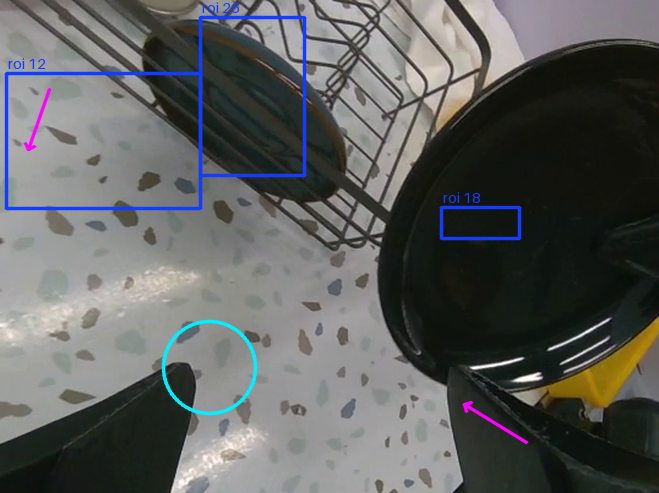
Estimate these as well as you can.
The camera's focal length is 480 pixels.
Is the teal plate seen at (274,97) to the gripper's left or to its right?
Left.
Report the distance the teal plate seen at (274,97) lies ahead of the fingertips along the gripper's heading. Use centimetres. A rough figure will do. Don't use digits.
Seventeen centimetres.
